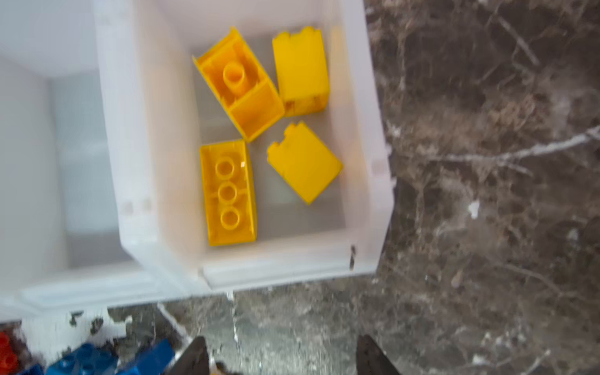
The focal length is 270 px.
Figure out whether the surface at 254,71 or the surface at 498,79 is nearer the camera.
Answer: The surface at 254,71, by the look of it.
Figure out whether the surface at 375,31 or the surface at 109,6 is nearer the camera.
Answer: The surface at 109,6, by the look of it.
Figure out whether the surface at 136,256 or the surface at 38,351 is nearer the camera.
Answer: The surface at 136,256, by the look of it.
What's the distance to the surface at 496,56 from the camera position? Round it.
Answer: 8 inches.
